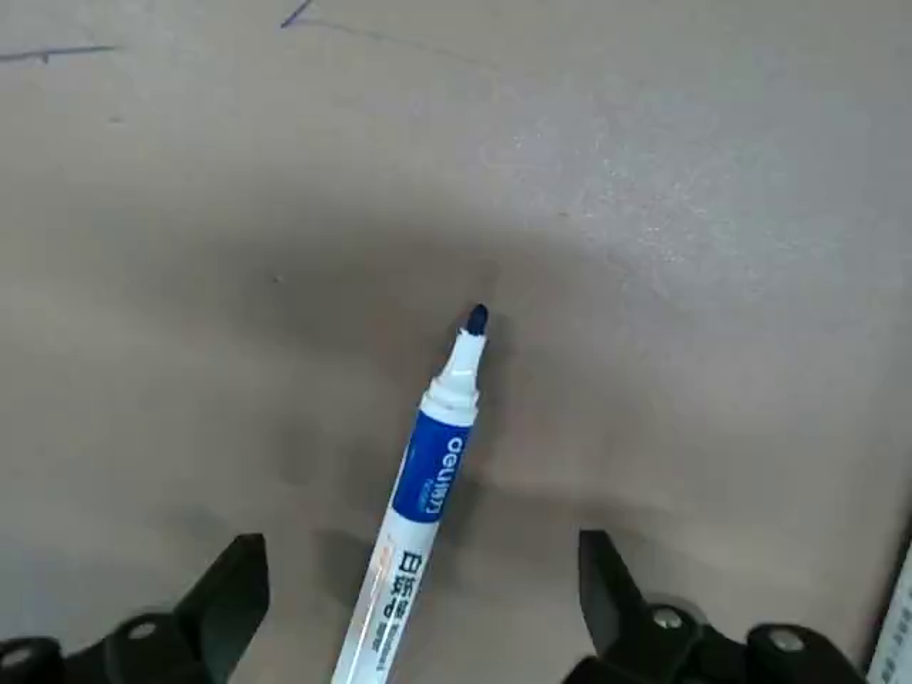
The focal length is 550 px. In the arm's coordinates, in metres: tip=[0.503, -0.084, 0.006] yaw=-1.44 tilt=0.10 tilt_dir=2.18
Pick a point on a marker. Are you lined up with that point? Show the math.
Marker: at (413, 519)
Spot straight below the gripper: (427, 537)
Error right in the picture ≈ -0.002 m
Error up in the picture ≈ 0.010 m
Picture right, in the arm's axes = (cos(yaw), sin(yaw)) = (cos(-1.44), sin(-1.44)) = (0.130, -0.991)
Picture up, in the arm's axes = (-sin(yaw), cos(yaw)) = (0.991, 0.130)
Move = error right × picture right + error up × picture up = -0.002 × (0.130, -0.991) + 0.010 × (0.991, 0.130) = (0.010, 0.003) m
Target = tip + move = (0.503, -0.084) + (0.010, 0.003) = (0.513, -0.081) m
Length of the move = √(0.010² + 0.003²) = 0.010 m
Lined up (within 0.02 m)? 0.010 < 0.02, so yes
